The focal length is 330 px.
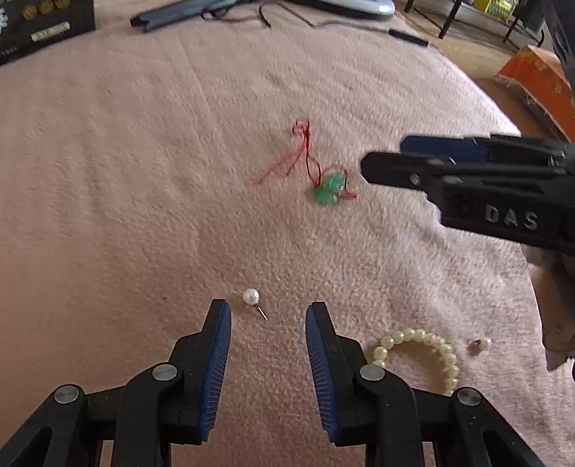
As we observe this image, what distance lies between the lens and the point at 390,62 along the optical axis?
354mm

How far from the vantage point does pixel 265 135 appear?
23.4 cm

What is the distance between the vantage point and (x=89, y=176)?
7.23 inches

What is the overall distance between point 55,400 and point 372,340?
15.6 centimetres

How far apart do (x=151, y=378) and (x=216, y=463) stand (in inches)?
3.40

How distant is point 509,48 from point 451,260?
9.544ft

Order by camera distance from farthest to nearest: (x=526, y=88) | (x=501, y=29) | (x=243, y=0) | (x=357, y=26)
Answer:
(x=501, y=29) → (x=526, y=88) → (x=357, y=26) → (x=243, y=0)

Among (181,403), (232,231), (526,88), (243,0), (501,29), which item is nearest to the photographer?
(181,403)

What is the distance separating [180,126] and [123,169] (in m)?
0.054

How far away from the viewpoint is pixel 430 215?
23.0cm

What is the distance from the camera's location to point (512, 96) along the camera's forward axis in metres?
1.283

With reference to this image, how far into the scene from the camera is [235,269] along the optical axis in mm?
176

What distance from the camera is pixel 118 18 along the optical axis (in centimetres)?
30.0

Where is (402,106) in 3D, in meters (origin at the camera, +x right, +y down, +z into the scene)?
(0.118, -0.127, 0.300)

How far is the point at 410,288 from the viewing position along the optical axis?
0.637 feet

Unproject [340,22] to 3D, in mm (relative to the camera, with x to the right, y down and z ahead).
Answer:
(80, -300, 393)

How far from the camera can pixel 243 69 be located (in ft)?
0.911

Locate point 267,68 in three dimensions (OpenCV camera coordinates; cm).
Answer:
(-1.8, -15.9, 28.6)

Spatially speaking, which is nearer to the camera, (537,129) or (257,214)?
(257,214)

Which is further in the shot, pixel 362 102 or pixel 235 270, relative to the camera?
pixel 362 102

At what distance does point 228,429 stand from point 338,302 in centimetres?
9.0

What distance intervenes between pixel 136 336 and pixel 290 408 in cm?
8.4

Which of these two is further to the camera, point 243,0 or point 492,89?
point 492,89
